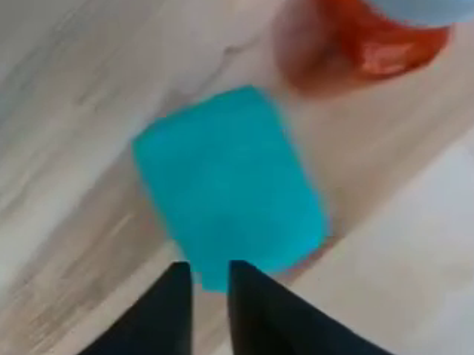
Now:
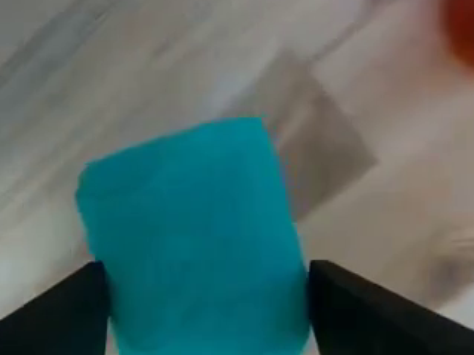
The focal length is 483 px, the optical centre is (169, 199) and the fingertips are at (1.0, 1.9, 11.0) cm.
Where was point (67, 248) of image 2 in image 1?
[40, 241]
